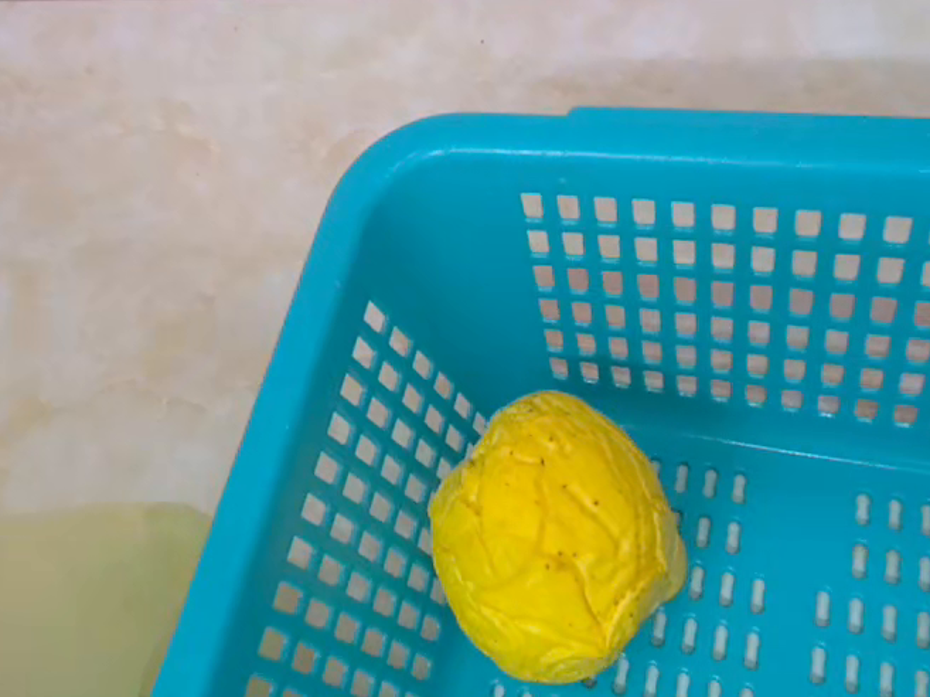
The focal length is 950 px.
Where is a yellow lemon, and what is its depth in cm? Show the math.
Location: (557, 539)
Edges: (467, 633), (637, 448)
Apparent size = sqrt((637 - 467)^2 + (633 - 448)^2) = 251 px
Real size: about 6.7 cm
Depth = focal length * real size / apparent size = 950 * 6.7 / 251 = 25.4 cm
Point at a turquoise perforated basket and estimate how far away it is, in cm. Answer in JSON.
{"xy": [773, 132], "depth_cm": 23.9}
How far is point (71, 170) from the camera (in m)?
0.456
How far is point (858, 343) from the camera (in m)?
0.267
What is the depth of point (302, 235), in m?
0.401
